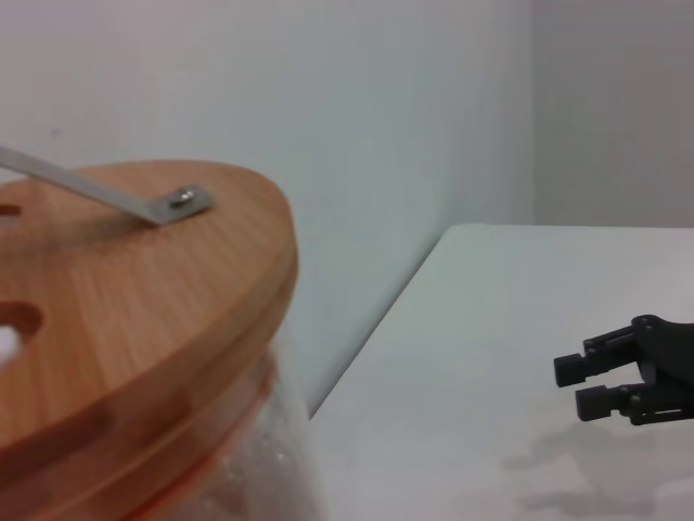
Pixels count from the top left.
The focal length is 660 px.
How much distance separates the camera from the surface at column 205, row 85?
Around 42.3 cm
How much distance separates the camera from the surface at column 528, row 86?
Around 111.4 cm
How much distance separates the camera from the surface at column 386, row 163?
Around 66.7 cm
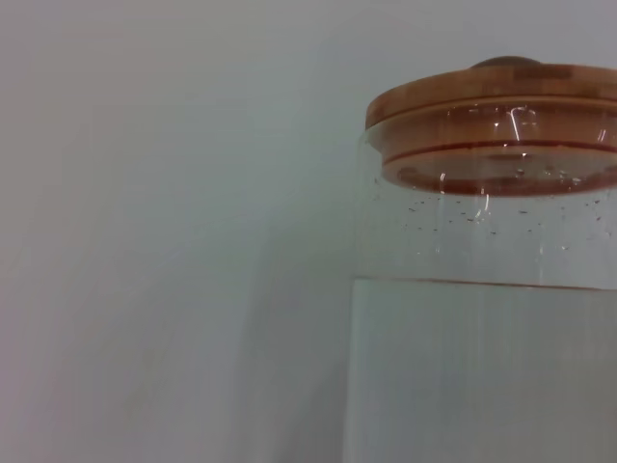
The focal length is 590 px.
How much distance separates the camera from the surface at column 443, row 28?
Around 38.4 cm
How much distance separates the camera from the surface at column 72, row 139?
Around 38.0 cm
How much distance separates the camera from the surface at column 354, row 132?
Around 37.9 cm
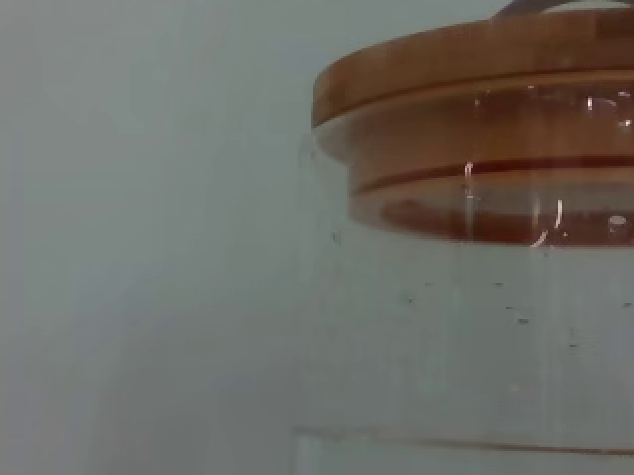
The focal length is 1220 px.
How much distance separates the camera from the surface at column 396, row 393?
Around 28.1 cm
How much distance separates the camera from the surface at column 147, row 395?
Around 37.1 cm
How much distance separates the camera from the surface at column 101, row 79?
Around 38.1 cm
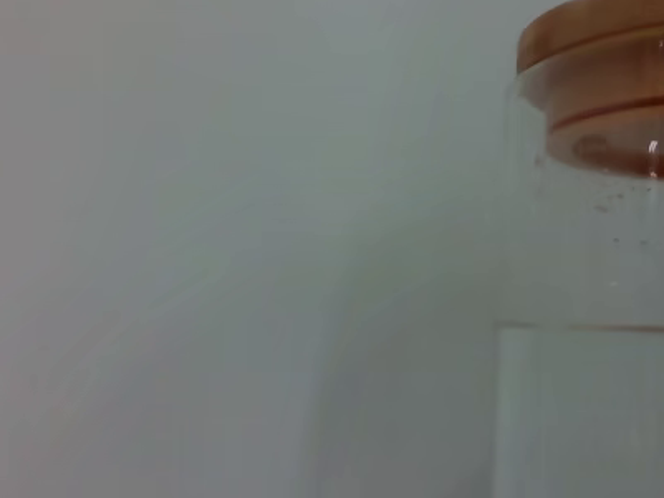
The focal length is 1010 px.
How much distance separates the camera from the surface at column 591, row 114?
Around 27.7 cm
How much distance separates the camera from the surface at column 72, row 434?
Around 38.1 cm
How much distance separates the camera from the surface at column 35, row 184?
Around 39.0 cm
